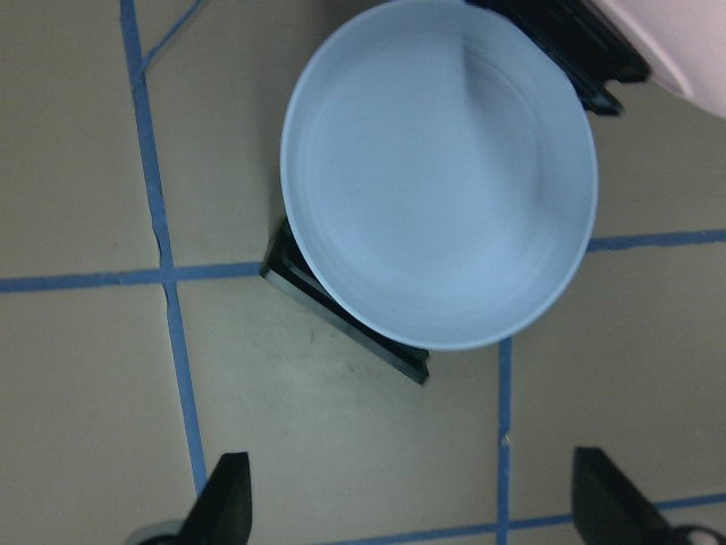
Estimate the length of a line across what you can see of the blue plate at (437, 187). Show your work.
Actual size ≈ 19.8 cm
Opposite edges: (280, 175), (598, 175)
Size in the image = 598 - 280 = 318 px
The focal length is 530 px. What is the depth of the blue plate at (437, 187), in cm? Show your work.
Distance = focal length × actual size / size in the image = 530 × 19.8 / 318 = 33.0 cm
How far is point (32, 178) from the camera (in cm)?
33.1
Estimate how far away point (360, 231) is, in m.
0.34
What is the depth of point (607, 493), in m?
0.12
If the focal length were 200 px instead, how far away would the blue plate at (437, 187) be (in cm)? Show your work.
Distance = focal length × actual size / size in the image = 200 × 19.8 / 318 = 12.5 cm
